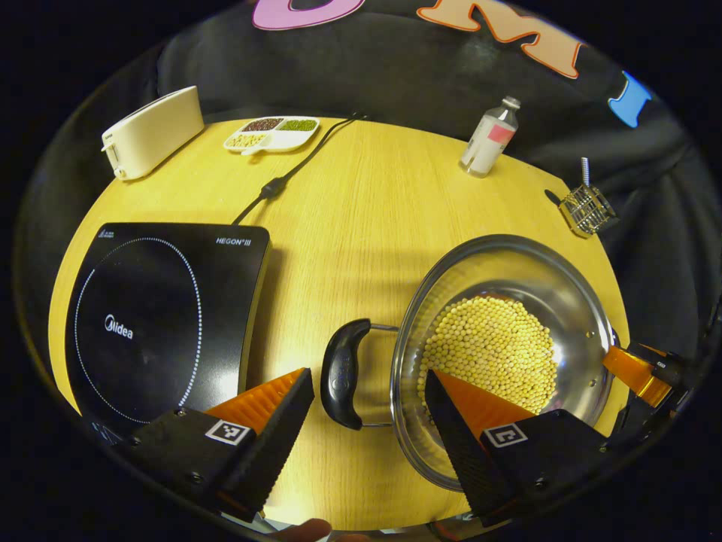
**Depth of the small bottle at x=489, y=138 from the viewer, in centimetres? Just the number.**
30.1

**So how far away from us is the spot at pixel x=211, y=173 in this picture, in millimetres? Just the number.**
309

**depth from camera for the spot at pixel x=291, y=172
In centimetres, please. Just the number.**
31.6

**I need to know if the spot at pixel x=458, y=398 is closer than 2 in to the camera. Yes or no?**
no

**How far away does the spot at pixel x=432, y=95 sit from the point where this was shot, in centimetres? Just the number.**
37.4

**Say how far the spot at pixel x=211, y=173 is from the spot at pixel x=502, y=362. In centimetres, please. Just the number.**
49.6

